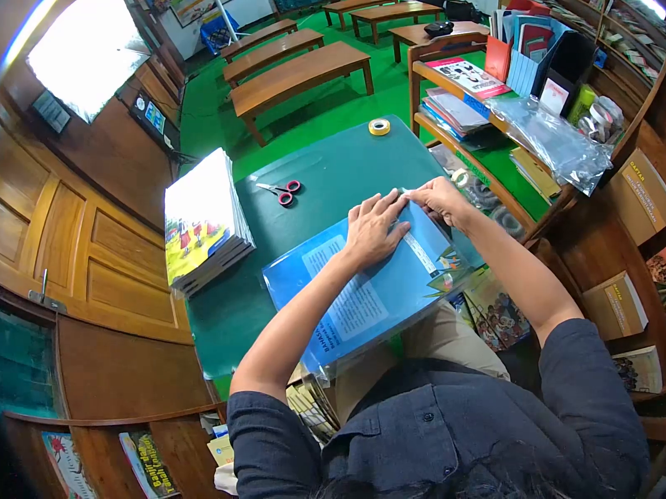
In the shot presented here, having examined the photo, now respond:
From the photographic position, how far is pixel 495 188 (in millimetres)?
754

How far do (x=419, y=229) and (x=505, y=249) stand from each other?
145 millimetres

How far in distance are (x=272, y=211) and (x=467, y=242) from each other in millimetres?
375

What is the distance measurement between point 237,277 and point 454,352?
0.466 meters

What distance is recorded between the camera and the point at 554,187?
633 millimetres

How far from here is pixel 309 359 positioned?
1.229 feet

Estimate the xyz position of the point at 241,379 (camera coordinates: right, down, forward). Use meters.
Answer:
(-0.114, 0.156, 0.267)

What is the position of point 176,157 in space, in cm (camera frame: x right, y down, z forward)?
(-115.2, -66.8, 152.3)

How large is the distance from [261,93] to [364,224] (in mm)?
1488

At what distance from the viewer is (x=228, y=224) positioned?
45.9 cm

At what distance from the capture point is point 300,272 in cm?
43.7

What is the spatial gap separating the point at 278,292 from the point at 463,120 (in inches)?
34.17

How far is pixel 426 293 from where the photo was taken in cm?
35.7

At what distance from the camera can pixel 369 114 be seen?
1.411 metres

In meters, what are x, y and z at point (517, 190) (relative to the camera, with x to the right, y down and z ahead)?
(0.692, -0.227, 0.766)

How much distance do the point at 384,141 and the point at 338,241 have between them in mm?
265

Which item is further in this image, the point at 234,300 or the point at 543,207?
the point at 543,207

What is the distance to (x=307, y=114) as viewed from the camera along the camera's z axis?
1685mm

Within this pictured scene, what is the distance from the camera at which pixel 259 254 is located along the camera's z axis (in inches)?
18.84
